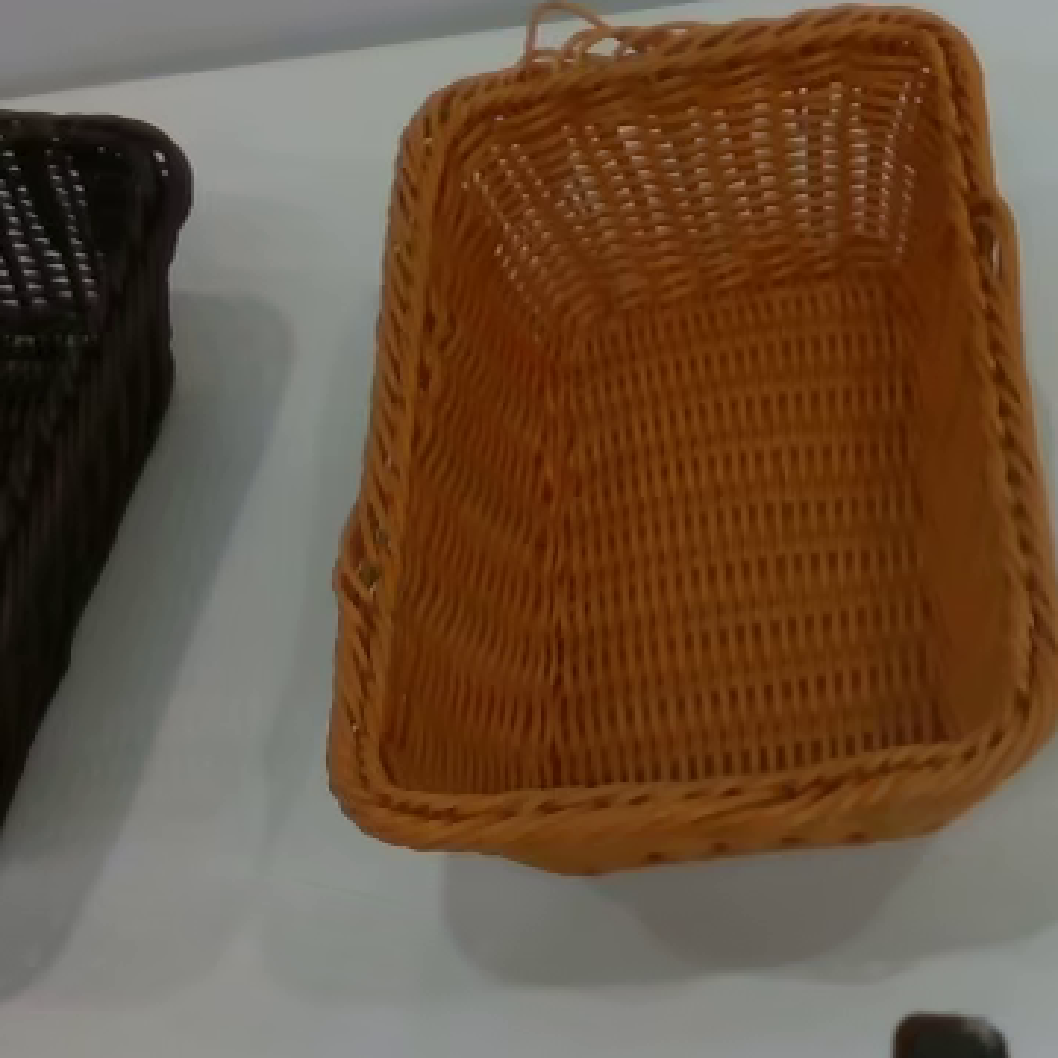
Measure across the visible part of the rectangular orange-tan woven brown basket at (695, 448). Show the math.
True size ≈ 19.7 cm
Edge pixels: (370, 447), (1037, 432)
Apparent size = √((1037 − 370)² + (447 − 432)²) = 667 px
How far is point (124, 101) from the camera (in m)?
0.792
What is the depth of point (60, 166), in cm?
65.1
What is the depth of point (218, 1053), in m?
0.530
